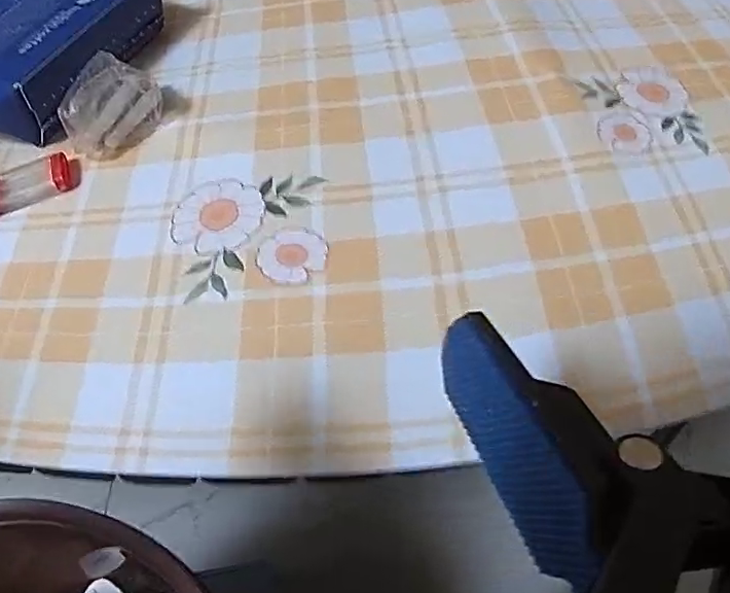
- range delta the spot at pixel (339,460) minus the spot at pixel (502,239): -4.5 centimeters.
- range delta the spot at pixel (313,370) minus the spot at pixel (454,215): -3.4 centimeters.
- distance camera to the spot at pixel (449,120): 27.4 centimeters.
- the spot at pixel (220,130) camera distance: 28.1 centimeters.
